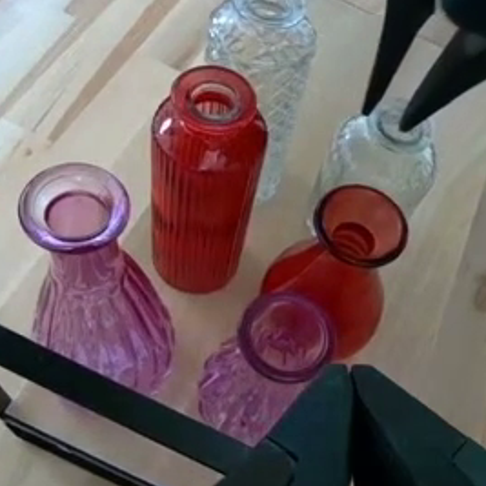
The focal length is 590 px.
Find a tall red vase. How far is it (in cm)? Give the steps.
Pixel: (210, 135)
Endpoints: (153, 179), (257, 179)
Apparent size = 257 − 153 = 104 px
Actual size ≈ 4.6 cm
Distance from the camera = focal length × actual size ÷ apparent size = 590 × 4.6 ÷ 104 = 26.1 cm
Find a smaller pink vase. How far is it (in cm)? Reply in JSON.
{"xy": [266, 363], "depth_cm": 21.4}
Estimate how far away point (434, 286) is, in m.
0.38
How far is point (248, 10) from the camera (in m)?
0.27
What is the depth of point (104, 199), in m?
0.19
